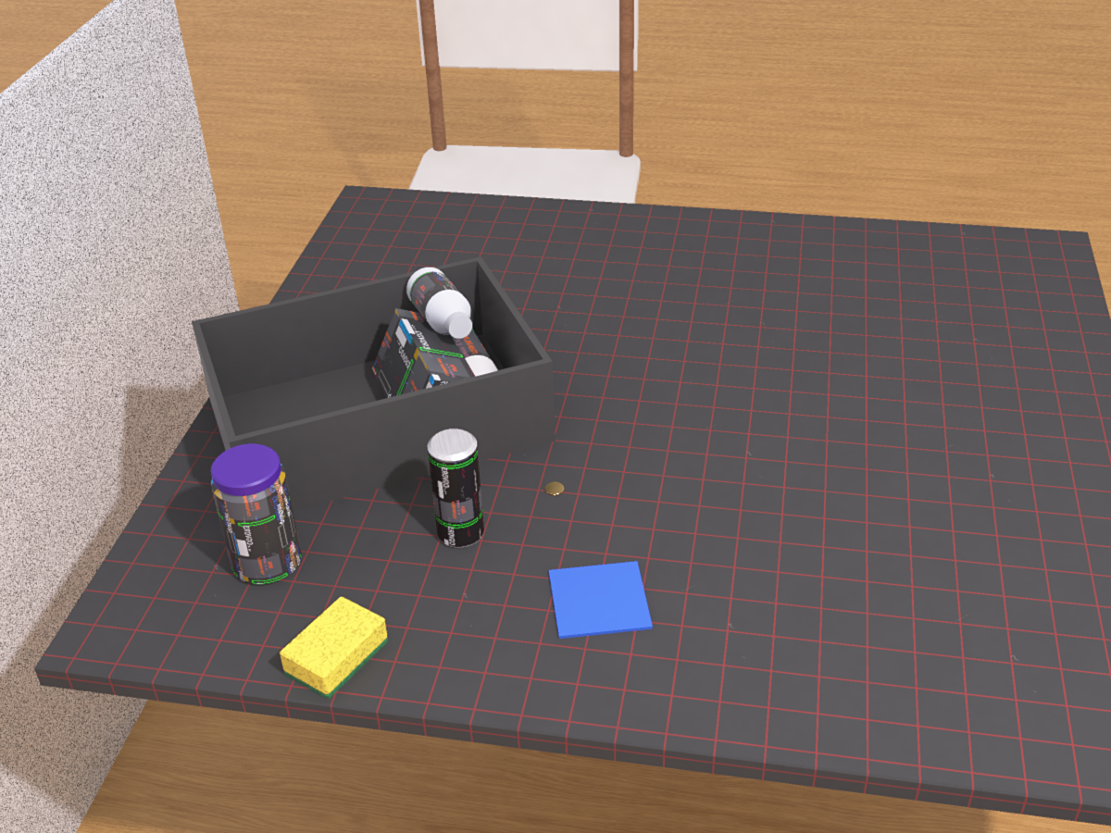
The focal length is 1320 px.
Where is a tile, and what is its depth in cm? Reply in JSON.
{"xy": [599, 600], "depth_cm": 139.6}
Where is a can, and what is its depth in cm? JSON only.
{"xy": [455, 488], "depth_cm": 141.3}
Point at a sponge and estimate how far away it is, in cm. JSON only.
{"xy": [334, 647], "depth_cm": 131.3}
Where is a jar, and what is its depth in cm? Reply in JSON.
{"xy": [255, 514], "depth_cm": 136.7}
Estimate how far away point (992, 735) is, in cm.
124.7
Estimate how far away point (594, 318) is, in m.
1.827
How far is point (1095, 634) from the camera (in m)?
1.343
